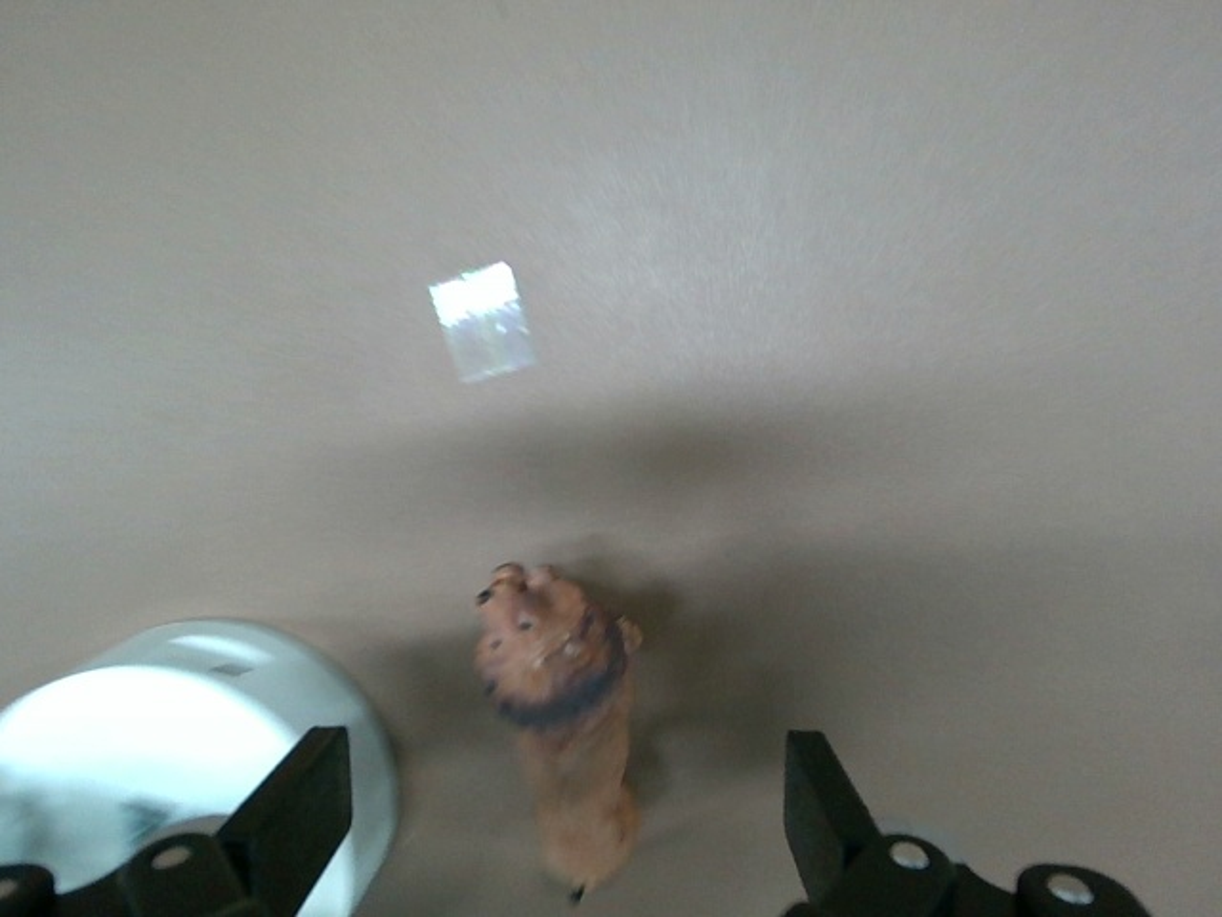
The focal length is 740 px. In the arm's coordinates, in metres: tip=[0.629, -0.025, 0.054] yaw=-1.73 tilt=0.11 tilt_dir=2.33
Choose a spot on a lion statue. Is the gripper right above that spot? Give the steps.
Lion statue: at (566, 736)
Spot straight below the gripper: (571, 740)
Error right in the image ≈ -0.001 m
Error up in the image ≈ 0.001 m
Image right, in the arm's axes = (cos(yaw), sin(yaw)) = (cos(-1.73), sin(-1.73)) = (-0.159, -0.987)
Image up, in the arm's axes = (-sin(yaw), cos(yaw)) = (0.987, -0.159)
Move = error right · image right + error up · image up = -0.001 · (-0.159, -0.987) + 0.001 · (0.987, -0.159) = (0.001, 0.001) m
Goal = tip + move = (0.629, -0.025) + (0.001, 0.001) = (0.630, -0.024) m
Length of the move = √(0.001² + 0.001²) = 0.001 m
Lined up (within 0.02 m)? 0.001 < 0.02, so yes
